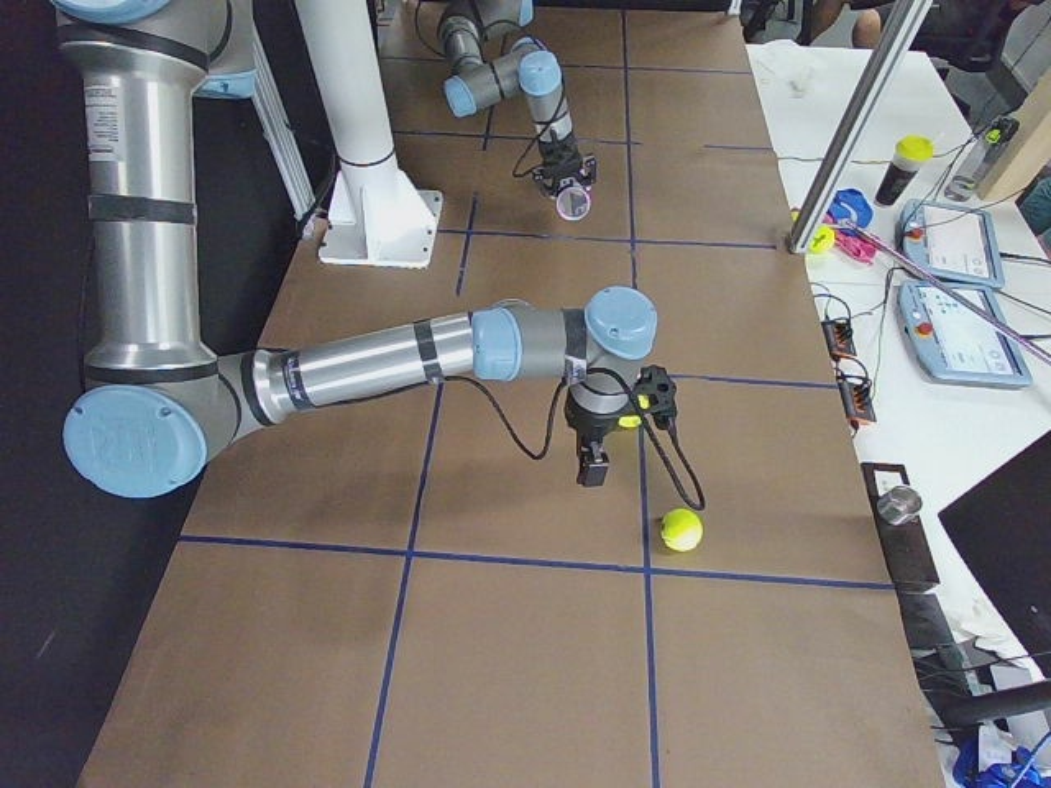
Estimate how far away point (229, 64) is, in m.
0.65
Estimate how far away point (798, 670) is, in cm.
91.6
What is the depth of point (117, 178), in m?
0.54
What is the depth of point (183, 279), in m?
0.59
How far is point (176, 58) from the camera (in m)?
0.53
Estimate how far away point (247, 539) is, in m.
1.03
